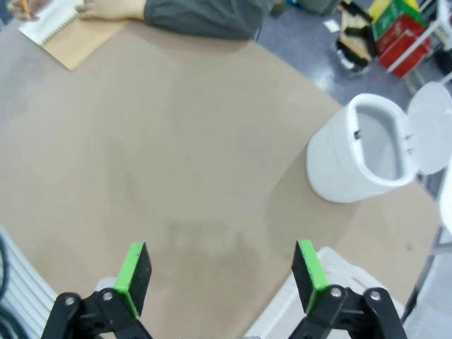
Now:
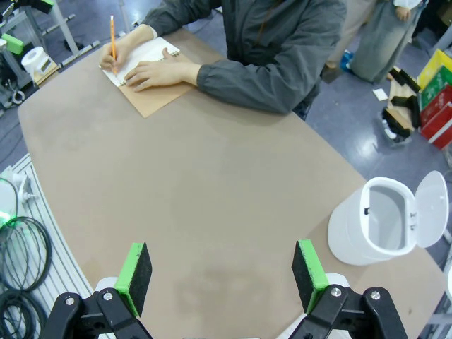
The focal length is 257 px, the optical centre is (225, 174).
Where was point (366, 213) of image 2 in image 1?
[356, 137]
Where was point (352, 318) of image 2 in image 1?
on the gripper
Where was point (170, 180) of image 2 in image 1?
[109, 136]
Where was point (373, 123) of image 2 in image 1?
[327, 55]
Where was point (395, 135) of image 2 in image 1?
[352, 65]
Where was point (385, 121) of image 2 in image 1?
[340, 51]
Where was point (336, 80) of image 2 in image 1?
[283, 16]
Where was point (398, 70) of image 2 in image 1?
[348, 2]
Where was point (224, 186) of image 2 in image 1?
[174, 131]
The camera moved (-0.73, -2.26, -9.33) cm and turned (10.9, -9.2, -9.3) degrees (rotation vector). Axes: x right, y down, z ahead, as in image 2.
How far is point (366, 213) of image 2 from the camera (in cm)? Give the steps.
Same point in image 1: (356, 137)
Lens distortion: too large to triangulate
Depth ≈ 36.4 cm
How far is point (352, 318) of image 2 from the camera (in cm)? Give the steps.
Same point in image 1: it moves with the camera, so can't triangulate
Depth ≈ 8.2 cm
